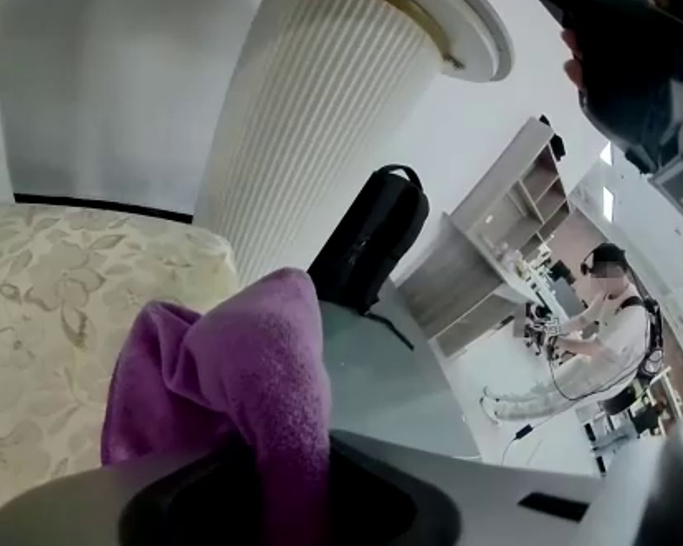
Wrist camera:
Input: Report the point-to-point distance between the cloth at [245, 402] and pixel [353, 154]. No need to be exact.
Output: 36cm
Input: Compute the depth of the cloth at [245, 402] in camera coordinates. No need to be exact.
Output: 7cm
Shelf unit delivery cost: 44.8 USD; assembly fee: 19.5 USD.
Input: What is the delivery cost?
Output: 44.8 USD
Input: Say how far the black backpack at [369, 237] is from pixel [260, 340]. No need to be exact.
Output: 73cm
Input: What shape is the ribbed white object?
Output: It is roughly cylindrical, like a column.
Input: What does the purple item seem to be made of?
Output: It seems to be made of soft, fuzzy fabric.
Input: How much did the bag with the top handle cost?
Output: The photo doesn't show its price, so I can't tell.
